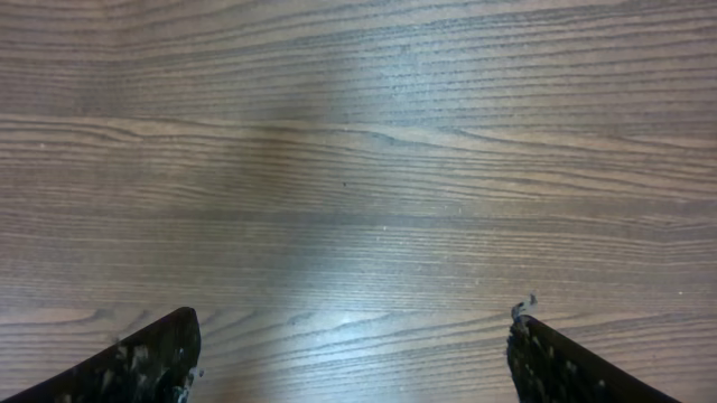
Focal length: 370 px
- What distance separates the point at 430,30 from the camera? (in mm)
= 274
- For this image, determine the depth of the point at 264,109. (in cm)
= 28.1
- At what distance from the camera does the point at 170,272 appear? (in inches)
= 12.1
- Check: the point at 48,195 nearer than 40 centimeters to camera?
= Yep.
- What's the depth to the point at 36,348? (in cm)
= 31.8
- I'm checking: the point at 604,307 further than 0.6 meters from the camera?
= Nope.
